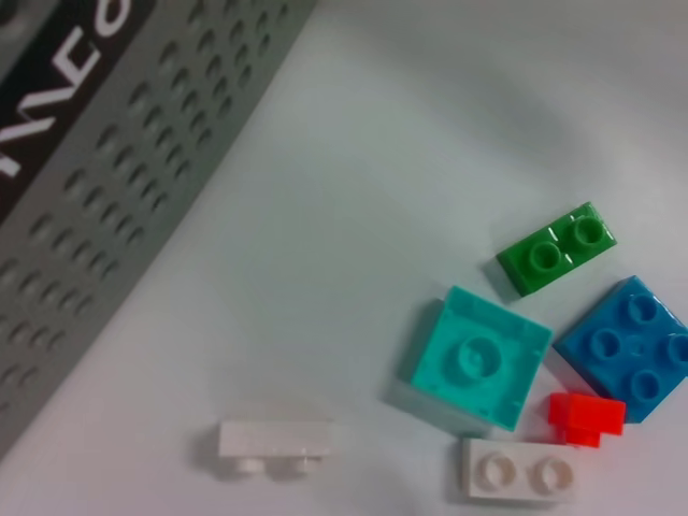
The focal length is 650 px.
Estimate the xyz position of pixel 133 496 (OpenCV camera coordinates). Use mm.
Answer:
(-56, 65, 184)

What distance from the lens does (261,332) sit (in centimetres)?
19.5

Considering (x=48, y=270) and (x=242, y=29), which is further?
(x=242, y=29)

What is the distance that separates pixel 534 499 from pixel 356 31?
0.500ft

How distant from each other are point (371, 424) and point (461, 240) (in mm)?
62

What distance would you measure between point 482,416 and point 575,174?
3.29 inches

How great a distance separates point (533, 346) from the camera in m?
0.189

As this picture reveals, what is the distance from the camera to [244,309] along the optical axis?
196 mm

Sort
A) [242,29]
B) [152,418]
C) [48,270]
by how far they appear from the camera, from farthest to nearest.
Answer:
[152,418], [242,29], [48,270]

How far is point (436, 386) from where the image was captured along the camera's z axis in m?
0.186

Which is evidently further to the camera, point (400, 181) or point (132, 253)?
point (400, 181)

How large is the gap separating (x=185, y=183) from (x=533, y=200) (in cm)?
10.7

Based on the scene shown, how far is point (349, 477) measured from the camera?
188 mm

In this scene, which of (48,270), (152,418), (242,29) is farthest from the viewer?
(152,418)

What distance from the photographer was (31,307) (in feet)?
0.442

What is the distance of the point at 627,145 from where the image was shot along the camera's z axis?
0.213 meters

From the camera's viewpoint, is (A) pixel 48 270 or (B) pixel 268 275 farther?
(B) pixel 268 275

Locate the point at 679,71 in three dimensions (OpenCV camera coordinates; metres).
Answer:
(0.114, -0.063, 0.219)

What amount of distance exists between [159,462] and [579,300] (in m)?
0.133

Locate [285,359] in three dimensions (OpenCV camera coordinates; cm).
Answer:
(-1.5, 2.9, 19.3)

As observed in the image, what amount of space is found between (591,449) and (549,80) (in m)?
0.117

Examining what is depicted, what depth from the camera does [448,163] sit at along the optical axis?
208 mm

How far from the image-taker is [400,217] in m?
0.204
